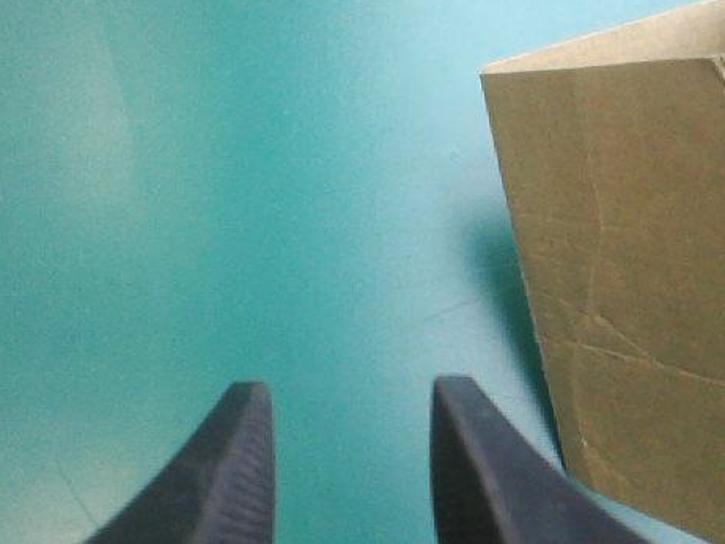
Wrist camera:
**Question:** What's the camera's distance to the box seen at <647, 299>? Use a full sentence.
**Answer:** Along the camera's viewing axis, the box seen at <647, 299> is 25.6 centimeters out.

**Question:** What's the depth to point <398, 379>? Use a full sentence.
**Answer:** Point <398, 379> sits 36.3 centimeters from the camera.

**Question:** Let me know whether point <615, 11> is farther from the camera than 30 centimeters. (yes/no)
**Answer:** Yes

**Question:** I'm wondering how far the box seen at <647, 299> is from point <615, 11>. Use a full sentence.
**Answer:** The segment joining point <615, 11> and the box seen at <647, 299> has a length of 20.7 centimeters.

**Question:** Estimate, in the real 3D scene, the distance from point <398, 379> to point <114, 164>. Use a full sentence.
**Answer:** distance from point <398, 379> to point <114, 164> is roughly 18.4 centimeters

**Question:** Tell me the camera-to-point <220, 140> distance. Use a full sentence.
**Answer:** From where the picture was taken, point <220, 140> is about 39.8 centimeters away.

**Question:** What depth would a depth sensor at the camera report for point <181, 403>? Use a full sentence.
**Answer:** In this image, the depth of point <181, 403> is roughly 36.8 centimeters.

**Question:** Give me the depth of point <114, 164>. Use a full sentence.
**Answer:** Relative to the camera, point <114, 164> sits at a depth of 40.0 centimeters.

